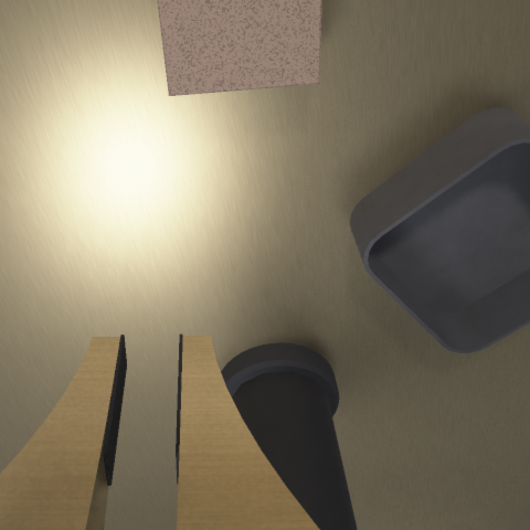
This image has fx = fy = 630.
Prompt: Horizontal alignment with the tray located at 484,233 requires moving which way, left or right?
Response: right

Prompt: Distance of the tray located at 484,233 from the lens?
Response: approximately 15.5 inches

Prompt: Align with point 322,339: left or right?
Response: right

Prompt: how much further forward from the fingertips to point 322,339
Response: approximately 9.5 inches

